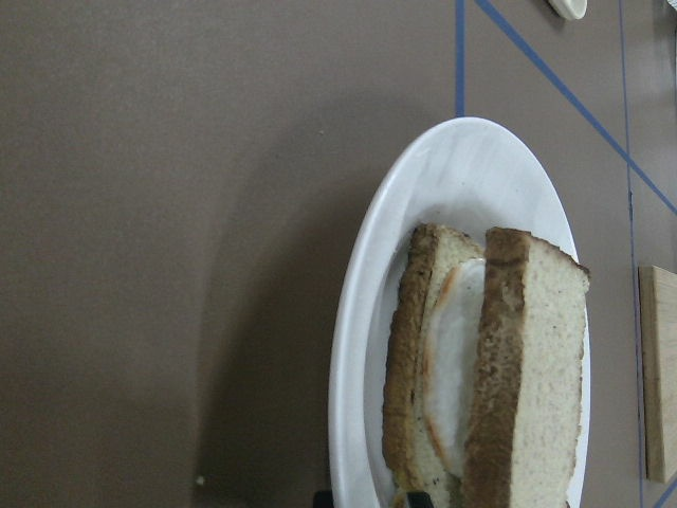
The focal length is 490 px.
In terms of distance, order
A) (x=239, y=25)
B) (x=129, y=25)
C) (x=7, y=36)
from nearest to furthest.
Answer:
1. (x=7, y=36)
2. (x=129, y=25)
3. (x=239, y=25)

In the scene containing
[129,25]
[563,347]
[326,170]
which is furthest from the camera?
[563,347]

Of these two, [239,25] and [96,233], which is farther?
[239,25]

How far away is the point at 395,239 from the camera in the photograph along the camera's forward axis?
17.2 centimetres

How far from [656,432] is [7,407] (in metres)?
0.626

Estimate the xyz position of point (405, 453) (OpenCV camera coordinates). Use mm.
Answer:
(24, 69, 174)

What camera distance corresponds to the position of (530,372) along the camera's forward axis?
174 millimetres

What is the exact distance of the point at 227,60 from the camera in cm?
15.5

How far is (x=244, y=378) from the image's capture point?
152mm

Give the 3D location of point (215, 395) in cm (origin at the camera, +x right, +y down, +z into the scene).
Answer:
(-3.6, 4.1, 14.5)

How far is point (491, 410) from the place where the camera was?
0.540ft

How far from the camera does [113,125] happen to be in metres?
0.127

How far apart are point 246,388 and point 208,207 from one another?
57 millimetres

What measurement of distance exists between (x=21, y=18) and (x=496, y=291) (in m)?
0.155

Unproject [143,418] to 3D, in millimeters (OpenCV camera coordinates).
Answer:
(-51, 42, 128)

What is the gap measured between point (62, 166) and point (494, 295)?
0.443 ft

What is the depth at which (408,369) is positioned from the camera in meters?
0.183

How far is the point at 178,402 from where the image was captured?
136mm

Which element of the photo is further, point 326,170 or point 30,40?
point 326,170

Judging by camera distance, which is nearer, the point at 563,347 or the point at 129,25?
the point at 129,25

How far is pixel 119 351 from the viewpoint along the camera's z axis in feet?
0.408

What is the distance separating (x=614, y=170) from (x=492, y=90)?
28.5 centimetres

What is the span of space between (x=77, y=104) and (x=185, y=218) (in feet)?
0.128
